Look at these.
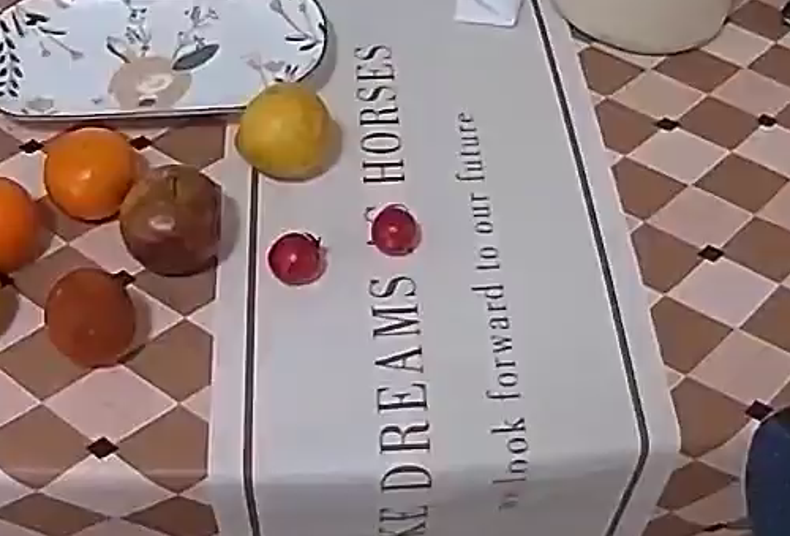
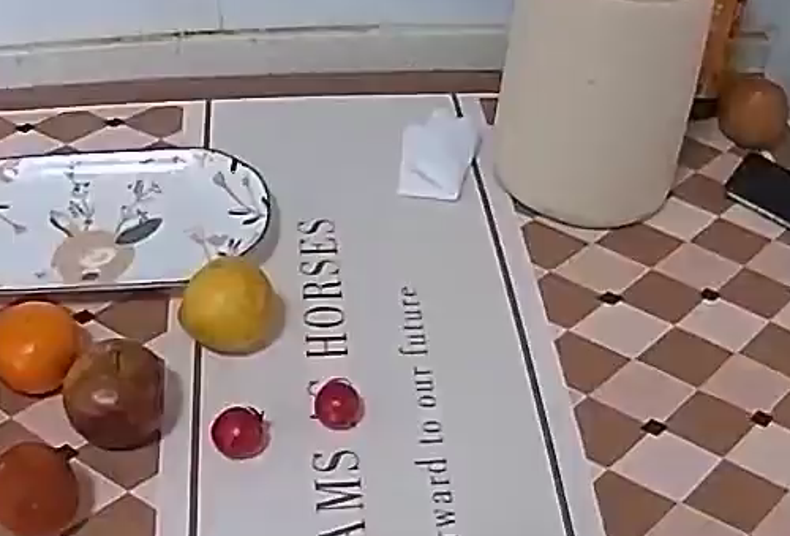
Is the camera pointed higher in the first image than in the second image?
no
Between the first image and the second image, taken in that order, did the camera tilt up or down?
up
